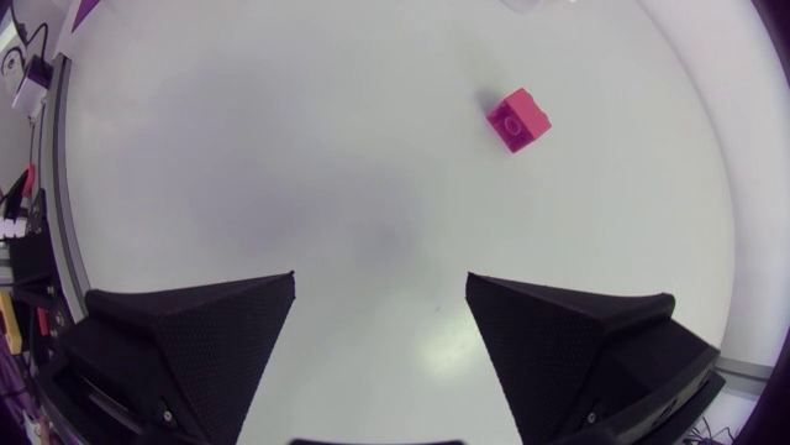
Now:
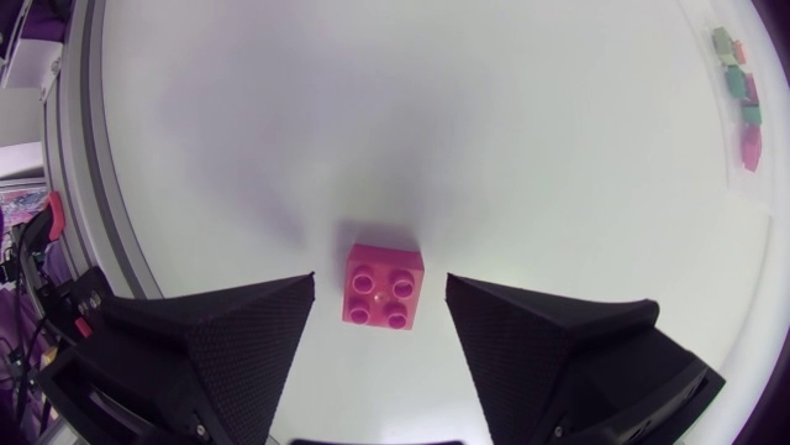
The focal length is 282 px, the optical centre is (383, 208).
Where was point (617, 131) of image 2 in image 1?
[284, 17]
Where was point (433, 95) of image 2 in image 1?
[178, 56]
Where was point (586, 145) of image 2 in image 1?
[256, 34]
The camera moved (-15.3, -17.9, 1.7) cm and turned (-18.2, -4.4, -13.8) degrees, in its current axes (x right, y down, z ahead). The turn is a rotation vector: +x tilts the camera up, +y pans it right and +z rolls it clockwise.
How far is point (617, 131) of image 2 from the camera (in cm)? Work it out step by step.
Match in image 1: (284, 17)
Lens distortion: too large to triangulate
Depth ≈ 11.0 cm
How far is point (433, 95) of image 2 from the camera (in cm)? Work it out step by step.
Match in image 1: (178, 56)
Lens distortion: too large to triangulate
Depth ≈ 11.4 cm
